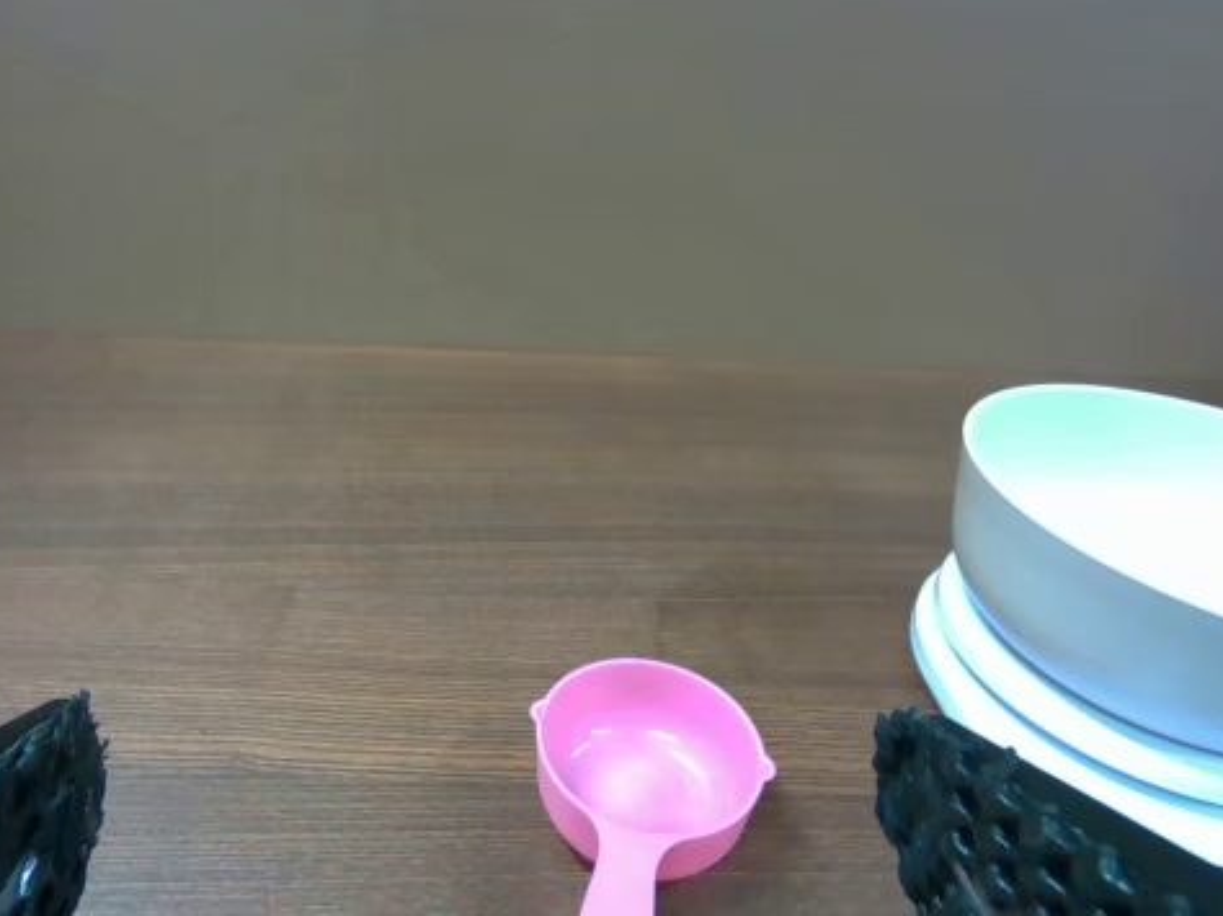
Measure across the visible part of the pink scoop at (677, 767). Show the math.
True span ≈ 7.3 cm
Edges: (550, 813), (759, 738)
Span in pixels = √((759 − 550)² + (813 − 738)²) = 222 px
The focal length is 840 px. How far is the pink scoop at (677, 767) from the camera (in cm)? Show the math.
Distance from the camera = focal length × true span / span in pixels = 840 × 7.3 / 222 = 27.6 cm
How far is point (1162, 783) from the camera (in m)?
0.264
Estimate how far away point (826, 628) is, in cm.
37.0
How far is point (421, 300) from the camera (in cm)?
60.2
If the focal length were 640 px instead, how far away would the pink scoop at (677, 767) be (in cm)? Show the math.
Distance from the camera = focal length × true span / span in pixels = 640 × 7.3 / 222 = 21.0 cm
